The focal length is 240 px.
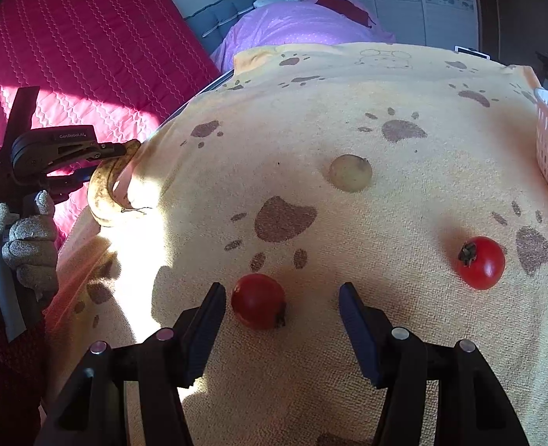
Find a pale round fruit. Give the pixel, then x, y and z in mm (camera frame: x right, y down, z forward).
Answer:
[351,173], at (51, -33, 151)

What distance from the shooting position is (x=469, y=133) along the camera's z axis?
16.3 cm

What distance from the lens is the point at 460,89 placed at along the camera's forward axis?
8.00 inches

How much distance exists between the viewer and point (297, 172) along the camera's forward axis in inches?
7.50

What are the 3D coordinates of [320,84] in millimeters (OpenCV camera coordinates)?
(59, -180, 270)

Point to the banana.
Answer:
[101,194]

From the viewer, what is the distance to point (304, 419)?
0.084 metres

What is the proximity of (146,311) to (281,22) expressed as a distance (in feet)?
4.358

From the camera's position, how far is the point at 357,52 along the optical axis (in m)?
0.354

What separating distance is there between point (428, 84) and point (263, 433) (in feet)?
1.238

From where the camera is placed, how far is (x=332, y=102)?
241mm

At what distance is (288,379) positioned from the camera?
100mm

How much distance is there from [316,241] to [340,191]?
0.044 m

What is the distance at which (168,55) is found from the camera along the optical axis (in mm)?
792

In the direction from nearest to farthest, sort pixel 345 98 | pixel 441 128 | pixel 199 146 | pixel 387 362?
pixel 387 362, pixel 441 128, pixel 345 98, pixel 199 146

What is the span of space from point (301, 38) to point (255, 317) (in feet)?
3.572

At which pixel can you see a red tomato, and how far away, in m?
(257, 301), 0.113 m

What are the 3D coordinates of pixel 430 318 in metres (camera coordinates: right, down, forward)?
(0.081, 0.049, 0.098)

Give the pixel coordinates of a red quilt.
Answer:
(68, 50)

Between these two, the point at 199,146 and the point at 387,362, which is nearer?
the point at 387,362

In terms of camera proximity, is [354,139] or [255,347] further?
[354,139]
